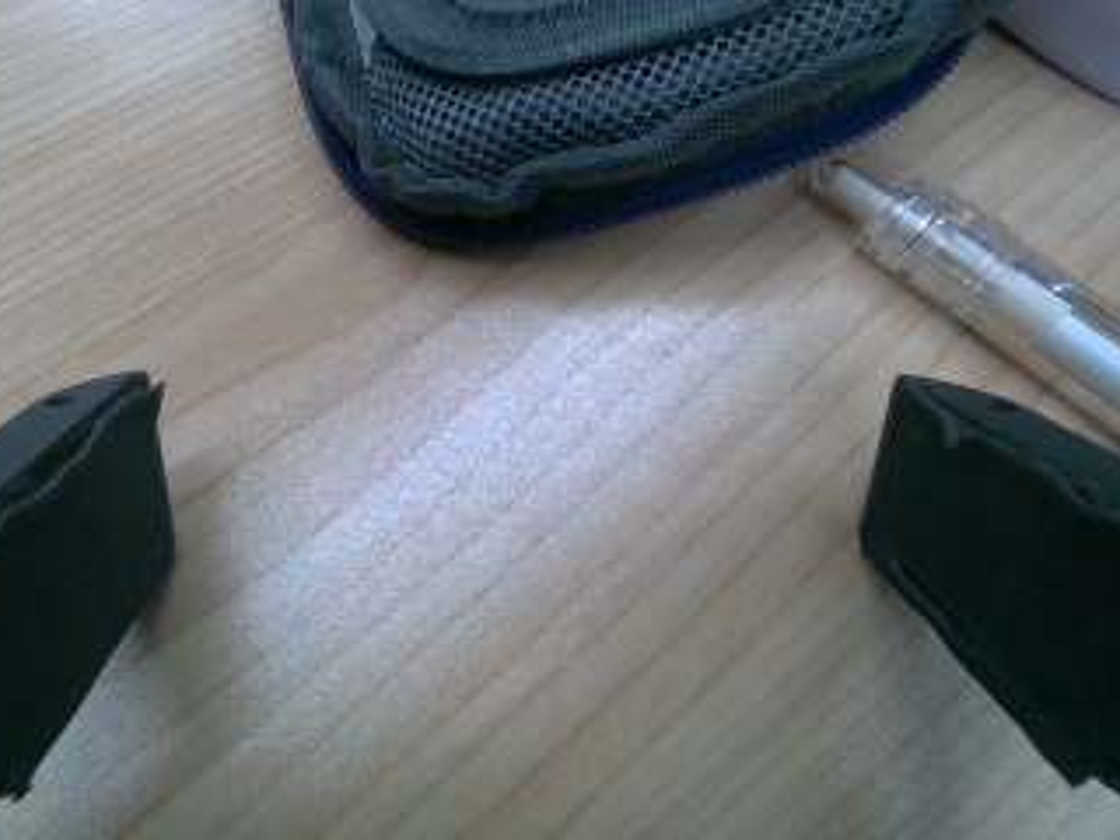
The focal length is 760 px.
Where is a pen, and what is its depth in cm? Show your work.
Location: (1020, 316)
Edge pixels: (999, 348), (1059, 266)
Size in pixels = √((1059 - 999)² + (348 - 266)²) = 102 px
True size ≈ 1.4 cm
Distance from the camera = focal length × true size / size in pixels = 760 × 1.4 / 102 = 10.4 cm
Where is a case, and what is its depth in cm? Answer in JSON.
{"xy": [603, 89], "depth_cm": 10.4}
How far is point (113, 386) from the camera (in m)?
0.080
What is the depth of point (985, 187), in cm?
12.2
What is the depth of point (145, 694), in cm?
8.9
